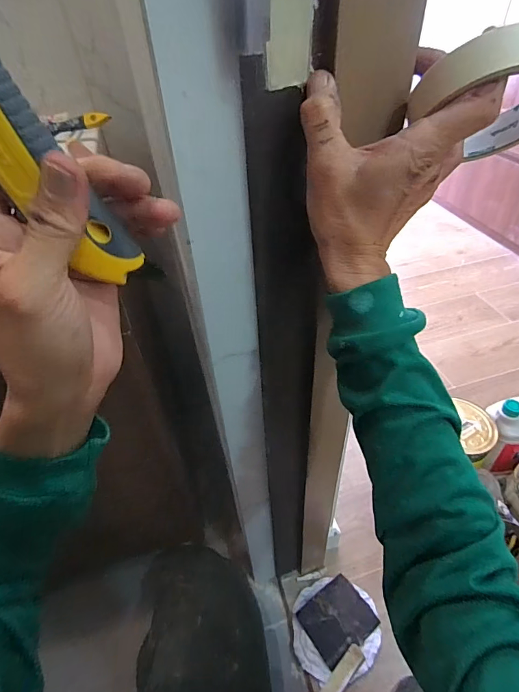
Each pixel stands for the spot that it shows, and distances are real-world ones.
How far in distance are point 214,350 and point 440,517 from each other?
0.24 metres

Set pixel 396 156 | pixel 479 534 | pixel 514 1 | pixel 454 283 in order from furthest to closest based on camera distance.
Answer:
pixel 514 1 > pixel 454 283 > pixel 479 534 > pixel 396 156

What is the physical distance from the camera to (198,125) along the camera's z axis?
25.7 centimetres

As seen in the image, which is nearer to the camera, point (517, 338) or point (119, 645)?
point (119, 645)

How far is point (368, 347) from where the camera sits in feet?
0.90

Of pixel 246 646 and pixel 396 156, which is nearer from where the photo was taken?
pixel 396 156

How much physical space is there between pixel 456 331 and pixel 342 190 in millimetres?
1418

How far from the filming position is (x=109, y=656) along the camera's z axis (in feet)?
2.75

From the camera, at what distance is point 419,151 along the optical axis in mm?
223

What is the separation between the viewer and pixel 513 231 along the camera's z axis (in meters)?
1.81

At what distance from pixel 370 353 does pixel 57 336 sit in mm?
199

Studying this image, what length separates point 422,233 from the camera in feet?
6.35

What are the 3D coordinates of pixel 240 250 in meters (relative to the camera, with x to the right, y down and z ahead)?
(-0.016, -0.081, 0.325)

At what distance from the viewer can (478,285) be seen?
1644 mm

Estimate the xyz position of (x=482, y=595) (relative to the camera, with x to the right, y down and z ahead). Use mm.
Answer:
(146, 164, 253)

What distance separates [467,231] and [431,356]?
969mm

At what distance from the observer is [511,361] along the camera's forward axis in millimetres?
1331

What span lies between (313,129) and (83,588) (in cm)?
101.8

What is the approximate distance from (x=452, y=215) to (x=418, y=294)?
28.89 inches

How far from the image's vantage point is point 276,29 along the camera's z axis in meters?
0.22

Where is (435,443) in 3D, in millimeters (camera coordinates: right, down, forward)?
(126, 70, 275)

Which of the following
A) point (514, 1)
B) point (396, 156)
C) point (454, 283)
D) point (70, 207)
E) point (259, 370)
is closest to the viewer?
point (70, 207)
